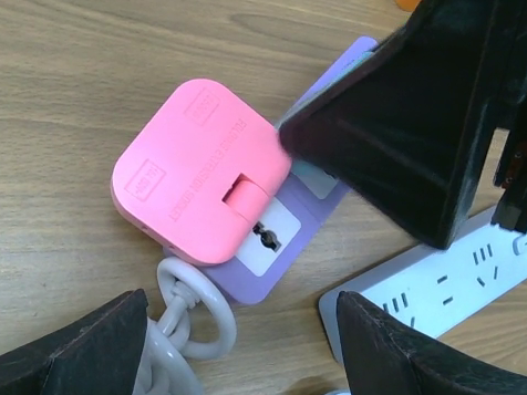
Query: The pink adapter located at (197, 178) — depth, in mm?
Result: 165 mm
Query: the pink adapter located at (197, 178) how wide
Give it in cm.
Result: 5.5 cm
